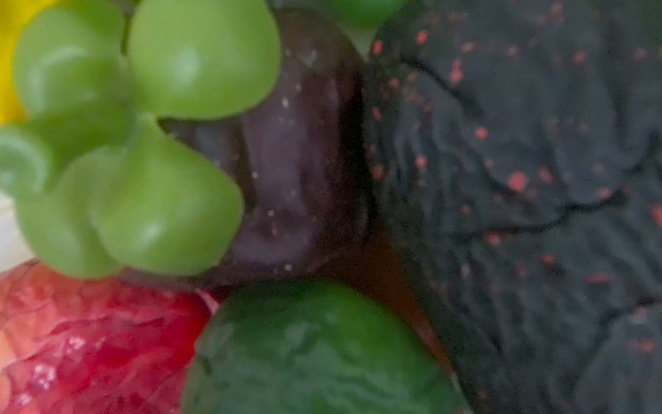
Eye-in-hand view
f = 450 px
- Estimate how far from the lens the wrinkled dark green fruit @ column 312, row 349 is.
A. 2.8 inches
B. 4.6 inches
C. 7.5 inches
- A. 2.8 inches
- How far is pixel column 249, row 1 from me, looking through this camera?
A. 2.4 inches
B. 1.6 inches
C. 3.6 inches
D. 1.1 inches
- A. 2.4 inches
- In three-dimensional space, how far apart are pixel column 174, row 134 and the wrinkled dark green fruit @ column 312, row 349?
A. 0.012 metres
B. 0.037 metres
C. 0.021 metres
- B. 0.037 metres
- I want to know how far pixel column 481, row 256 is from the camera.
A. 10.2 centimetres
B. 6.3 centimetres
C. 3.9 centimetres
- B. 6.3 centimetres
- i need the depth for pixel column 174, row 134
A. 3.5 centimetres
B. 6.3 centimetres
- B. 6.3 centimetres
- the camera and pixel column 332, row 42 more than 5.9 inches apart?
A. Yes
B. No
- B. No
